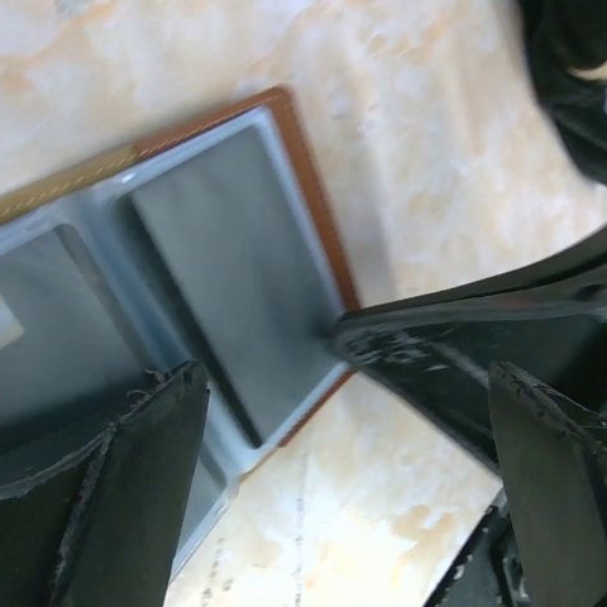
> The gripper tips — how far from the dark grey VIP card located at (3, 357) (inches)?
Approximately 3.2in
